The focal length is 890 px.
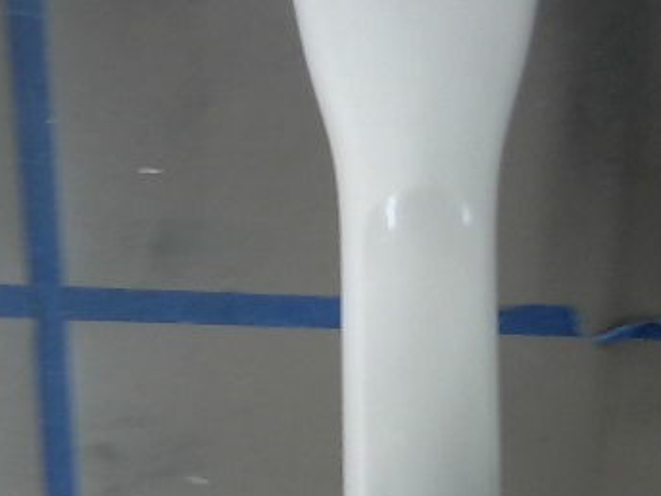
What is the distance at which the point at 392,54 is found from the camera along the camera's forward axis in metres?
0.125

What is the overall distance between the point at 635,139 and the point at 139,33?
5.38 inches

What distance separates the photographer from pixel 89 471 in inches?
10.52

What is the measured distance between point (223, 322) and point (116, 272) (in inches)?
1.30

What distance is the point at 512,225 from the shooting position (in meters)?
0.255

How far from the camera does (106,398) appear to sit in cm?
26.1

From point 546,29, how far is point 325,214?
7.6 centimetres

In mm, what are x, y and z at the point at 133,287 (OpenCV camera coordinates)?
(-55, 11, 253)

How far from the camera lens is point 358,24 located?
126 mm

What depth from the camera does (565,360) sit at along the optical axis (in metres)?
0.267

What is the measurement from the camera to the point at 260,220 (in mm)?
250

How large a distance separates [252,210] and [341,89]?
0.122 m

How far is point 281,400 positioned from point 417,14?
16.3cm

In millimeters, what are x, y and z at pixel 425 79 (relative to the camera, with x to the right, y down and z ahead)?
(13, -23, 125)

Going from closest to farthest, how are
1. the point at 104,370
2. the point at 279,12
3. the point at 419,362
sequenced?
the point at 419,362
the point at 279,12
the point at 104,370

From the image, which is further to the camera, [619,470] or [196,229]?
[619,470]

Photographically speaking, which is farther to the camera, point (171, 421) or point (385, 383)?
point (171, 421)

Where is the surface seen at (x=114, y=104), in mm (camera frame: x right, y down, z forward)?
(-57, -37, 239)

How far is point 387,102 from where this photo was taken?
0.126m

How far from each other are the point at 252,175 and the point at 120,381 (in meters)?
0.072

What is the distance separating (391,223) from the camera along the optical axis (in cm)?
12.7

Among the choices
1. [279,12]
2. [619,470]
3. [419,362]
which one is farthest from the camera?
[619,470]

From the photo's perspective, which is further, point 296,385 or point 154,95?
point 296,385
